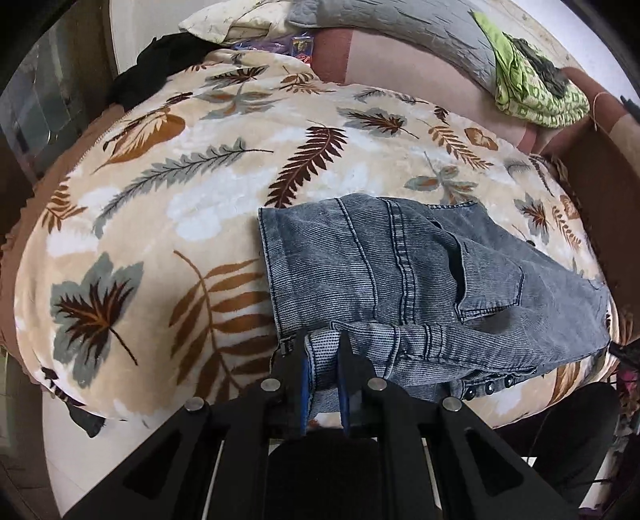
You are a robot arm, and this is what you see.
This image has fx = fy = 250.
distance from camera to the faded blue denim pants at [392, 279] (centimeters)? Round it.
~17 cm
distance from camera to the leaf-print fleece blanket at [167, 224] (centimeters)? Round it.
~21 cm
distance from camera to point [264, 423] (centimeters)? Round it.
~6 cm
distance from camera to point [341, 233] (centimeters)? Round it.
~18 cm
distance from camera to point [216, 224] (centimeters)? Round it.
~22 cm
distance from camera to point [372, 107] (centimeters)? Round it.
~42 cm
